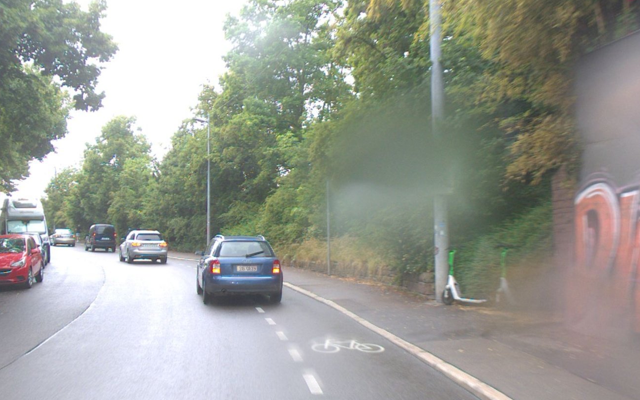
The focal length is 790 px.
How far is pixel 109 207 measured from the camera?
76.0 m

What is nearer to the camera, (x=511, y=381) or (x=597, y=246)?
(x=511, y=381)

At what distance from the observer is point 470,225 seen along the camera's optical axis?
17.8 meters

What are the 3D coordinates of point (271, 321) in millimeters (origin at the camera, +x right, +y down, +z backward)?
(-857, 2040, -14002)

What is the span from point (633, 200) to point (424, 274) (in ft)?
26.9

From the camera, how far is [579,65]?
11.5 m

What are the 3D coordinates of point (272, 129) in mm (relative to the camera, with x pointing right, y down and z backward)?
(-2566, -3642, -43216)

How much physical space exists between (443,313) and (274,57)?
2707 centimetres

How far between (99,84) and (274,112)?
2438 cm

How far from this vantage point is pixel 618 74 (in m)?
10.4

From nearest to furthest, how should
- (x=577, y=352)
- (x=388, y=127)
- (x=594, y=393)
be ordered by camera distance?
1. (x=594, y=393)
2. (x=577, y=352)
3. (x=388, y=127)

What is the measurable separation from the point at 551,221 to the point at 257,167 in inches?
1273

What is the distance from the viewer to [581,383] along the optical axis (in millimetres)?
7380

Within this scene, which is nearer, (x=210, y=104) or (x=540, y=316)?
(x=540, y=316)

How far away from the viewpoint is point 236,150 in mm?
45146

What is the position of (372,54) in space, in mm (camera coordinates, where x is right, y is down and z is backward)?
(1431, -3793, -21959)

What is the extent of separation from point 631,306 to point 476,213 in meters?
7.16

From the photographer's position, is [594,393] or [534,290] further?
[534,290]

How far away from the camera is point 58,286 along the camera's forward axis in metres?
22.9

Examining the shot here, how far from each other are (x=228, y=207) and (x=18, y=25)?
31.4m

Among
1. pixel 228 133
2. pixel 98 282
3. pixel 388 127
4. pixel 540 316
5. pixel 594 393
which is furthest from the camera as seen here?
pixel 228 133

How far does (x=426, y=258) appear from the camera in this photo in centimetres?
1818

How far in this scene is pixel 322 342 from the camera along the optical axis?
37.7 ft
